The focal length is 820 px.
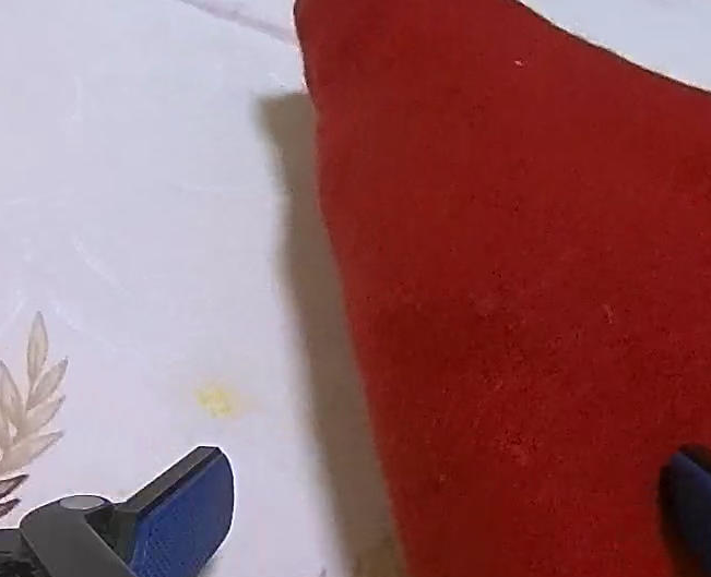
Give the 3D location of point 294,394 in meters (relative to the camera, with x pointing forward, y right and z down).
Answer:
(0.198, -0.015, 0.025)

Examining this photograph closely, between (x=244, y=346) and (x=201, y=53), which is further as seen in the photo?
(x=201, y=53)

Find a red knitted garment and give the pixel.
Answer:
(647, 298)

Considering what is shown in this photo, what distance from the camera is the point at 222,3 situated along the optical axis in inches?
12.95

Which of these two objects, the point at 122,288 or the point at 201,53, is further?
the point at 201,53

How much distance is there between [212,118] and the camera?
10.75 inches

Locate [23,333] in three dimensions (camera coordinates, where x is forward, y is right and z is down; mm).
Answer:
(203, -87, 12)

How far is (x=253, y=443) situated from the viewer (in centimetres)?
18.6

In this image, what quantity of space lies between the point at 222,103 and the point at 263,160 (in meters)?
0.036

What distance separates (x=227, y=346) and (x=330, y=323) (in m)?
0.028

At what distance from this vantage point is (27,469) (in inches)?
6.87

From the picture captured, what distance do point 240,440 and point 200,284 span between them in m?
0.051

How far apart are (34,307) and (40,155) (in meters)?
0.067

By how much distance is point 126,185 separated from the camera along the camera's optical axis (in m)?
0.245

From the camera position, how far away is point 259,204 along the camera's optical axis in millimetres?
244

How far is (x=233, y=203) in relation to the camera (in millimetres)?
243

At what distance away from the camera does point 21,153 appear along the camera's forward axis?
254mm

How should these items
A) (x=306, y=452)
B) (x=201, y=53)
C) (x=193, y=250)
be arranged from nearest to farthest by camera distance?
(x=306, y=452) < (x=193, y=250) < (x=201, y=53)
